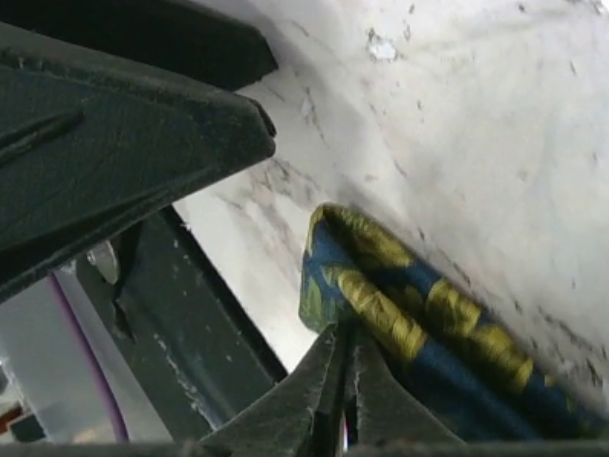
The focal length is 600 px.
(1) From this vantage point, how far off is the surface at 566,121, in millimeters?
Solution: The camera is 97 millimeters from the surface at 566,121.
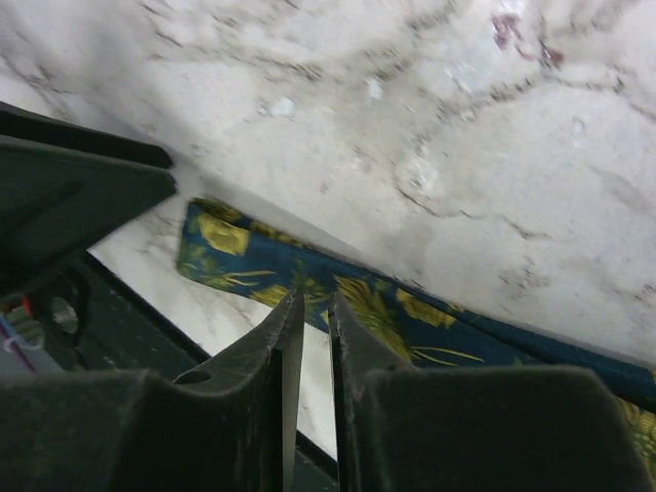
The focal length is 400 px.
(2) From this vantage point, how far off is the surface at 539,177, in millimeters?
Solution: The camera is 129 millimeters from the surface at 539,177.
